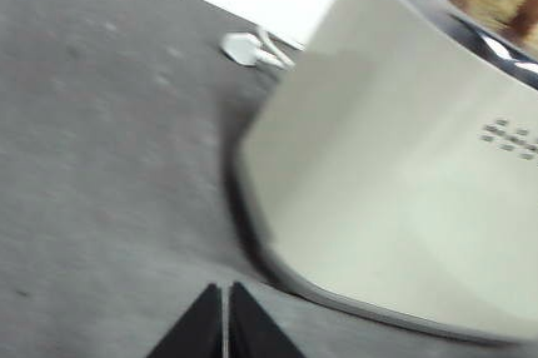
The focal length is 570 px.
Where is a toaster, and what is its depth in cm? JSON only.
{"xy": [426, 177], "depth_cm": 28.1}
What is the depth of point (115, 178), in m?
0.352
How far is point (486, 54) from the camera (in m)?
0.252
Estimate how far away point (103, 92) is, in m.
0.428
